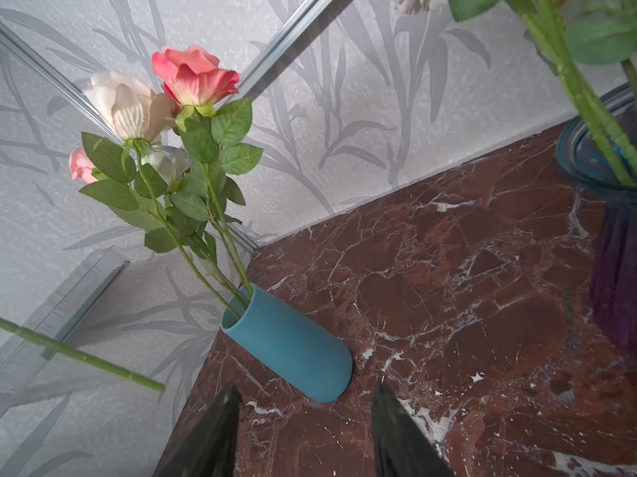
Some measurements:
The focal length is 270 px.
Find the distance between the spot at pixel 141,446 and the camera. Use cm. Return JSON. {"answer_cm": 65.8}
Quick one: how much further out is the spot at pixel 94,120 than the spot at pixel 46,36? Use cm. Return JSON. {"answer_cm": 12.0}
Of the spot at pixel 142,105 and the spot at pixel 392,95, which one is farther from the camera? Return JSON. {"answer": "spot at pixel 392,95"}
